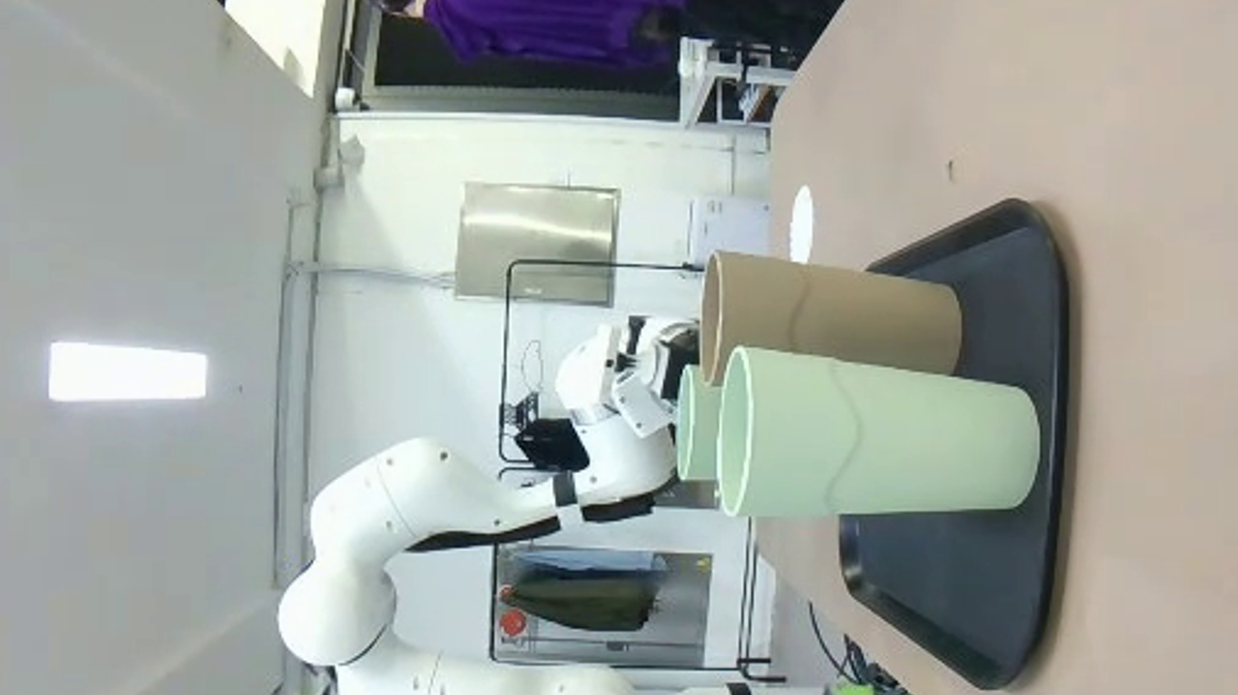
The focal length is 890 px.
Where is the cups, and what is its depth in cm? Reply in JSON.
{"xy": [877, 441], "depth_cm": 40.4}
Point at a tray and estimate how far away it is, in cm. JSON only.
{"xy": [943, 581], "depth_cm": 52.4}
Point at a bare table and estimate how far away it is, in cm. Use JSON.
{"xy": [1168, 172], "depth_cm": 29.5}
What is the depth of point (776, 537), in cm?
100.3
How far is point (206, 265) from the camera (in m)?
3.329
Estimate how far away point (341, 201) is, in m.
4.542
